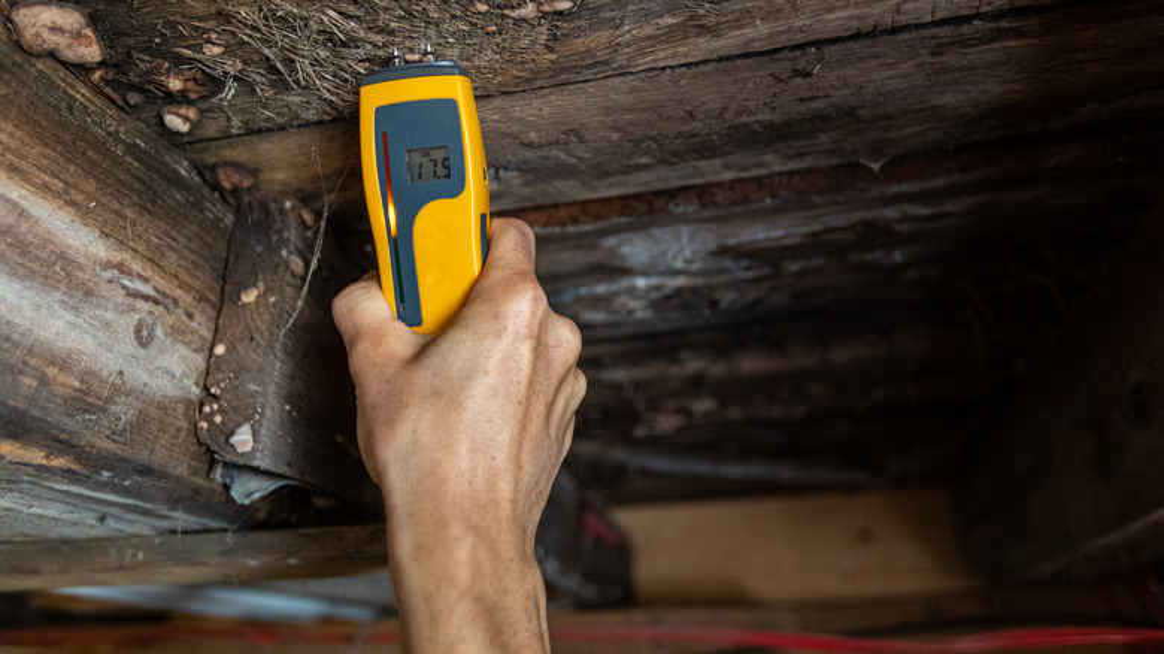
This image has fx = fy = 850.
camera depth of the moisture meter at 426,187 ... 37 cm
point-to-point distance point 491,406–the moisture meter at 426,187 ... 10 cm
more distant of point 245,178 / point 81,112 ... point 245,178
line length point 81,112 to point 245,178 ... 8 cm
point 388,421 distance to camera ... 35 cm
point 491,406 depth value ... 35 cm
